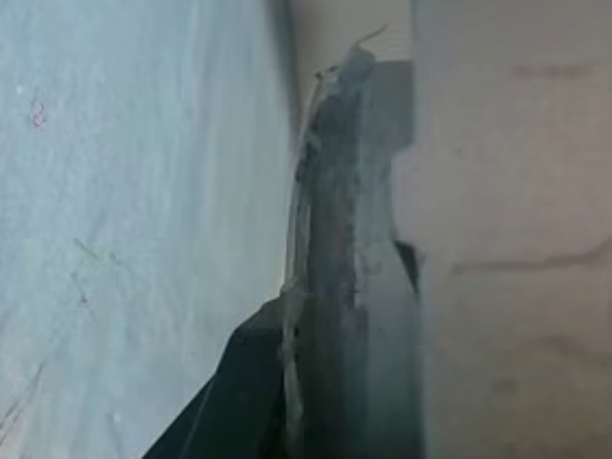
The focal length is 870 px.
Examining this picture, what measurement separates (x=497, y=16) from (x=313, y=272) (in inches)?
1.03

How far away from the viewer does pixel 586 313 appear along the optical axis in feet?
0.191

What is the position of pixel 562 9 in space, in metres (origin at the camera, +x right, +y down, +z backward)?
(0.020, -0.018, -0.066)

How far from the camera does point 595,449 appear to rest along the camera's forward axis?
0.057m

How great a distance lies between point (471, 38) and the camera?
0.219 ft

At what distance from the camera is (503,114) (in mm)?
63

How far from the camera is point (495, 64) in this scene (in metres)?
0.065

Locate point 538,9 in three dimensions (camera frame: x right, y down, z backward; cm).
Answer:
(1.9, -1.8, -6.7)

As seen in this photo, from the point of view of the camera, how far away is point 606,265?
58 millimetres

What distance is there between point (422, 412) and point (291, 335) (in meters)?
0.017

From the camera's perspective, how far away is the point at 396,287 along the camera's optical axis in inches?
2.79

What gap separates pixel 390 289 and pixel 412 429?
0.011 m

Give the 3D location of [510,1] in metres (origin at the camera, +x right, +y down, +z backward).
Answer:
(0.016, -0.019, -0.067)

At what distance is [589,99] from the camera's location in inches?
2.45

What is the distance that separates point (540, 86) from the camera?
6.4cm
